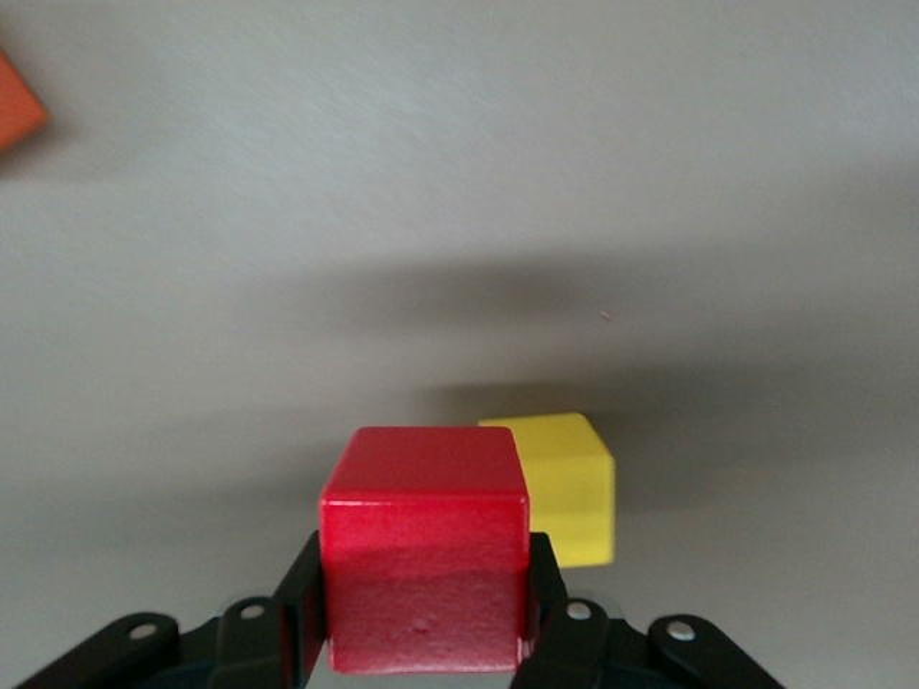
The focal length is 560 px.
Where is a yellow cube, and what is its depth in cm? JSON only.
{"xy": [567, 490], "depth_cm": 21.3}
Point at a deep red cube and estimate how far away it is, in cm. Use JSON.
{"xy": [424, 551], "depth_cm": 13.4}
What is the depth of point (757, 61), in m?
0.226
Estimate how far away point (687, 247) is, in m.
0.244
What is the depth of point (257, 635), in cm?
10.6
